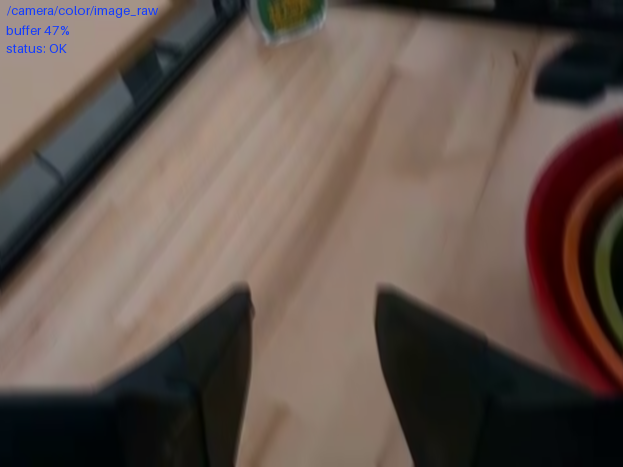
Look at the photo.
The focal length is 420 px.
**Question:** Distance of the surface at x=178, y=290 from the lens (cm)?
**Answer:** 39.0 cm

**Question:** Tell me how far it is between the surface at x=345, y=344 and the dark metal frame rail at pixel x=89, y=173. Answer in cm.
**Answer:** 35.2 cm

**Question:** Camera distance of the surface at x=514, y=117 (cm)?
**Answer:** 46.3 cm

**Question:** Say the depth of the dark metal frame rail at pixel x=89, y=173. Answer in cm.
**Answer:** 47.2 cm

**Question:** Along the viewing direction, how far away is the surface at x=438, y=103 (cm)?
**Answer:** 48.8 cm

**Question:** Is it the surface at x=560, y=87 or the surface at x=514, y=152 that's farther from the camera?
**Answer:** The surface at x=514, y=152

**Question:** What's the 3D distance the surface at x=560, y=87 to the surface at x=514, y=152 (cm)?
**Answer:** 22.3 cm

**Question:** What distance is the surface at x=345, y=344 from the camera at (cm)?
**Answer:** 34.6 cm

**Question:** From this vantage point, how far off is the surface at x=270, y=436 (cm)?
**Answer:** 31.3 cm

